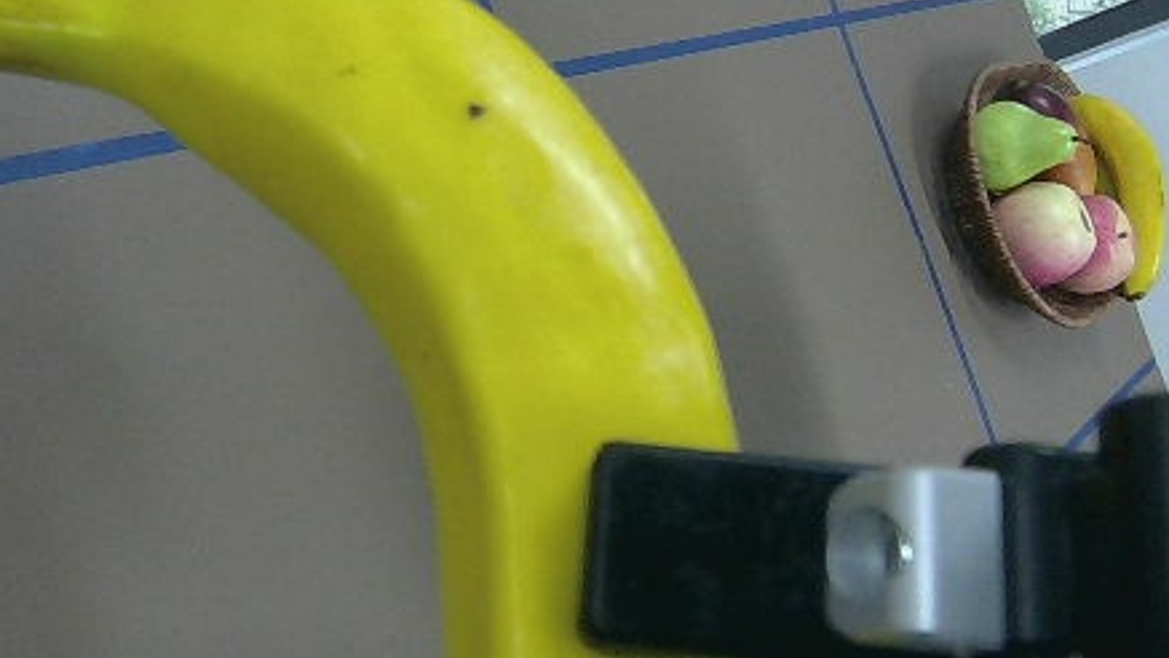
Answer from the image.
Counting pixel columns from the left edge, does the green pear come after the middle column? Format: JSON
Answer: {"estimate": "yes"}
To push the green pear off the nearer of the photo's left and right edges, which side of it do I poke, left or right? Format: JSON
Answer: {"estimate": "left"}
